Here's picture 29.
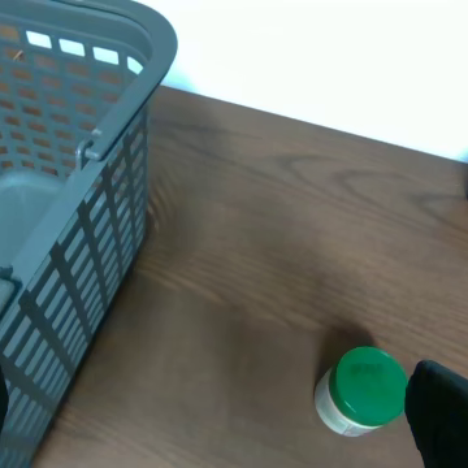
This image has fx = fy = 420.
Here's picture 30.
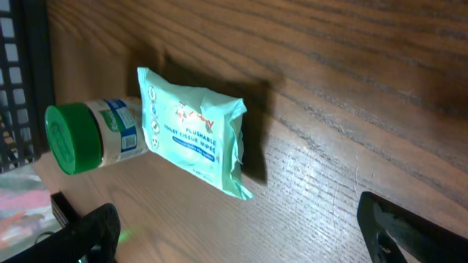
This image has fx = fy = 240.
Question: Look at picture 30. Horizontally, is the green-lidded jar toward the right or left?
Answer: Left.

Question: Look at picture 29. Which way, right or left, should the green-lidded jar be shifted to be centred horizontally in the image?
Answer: Left.

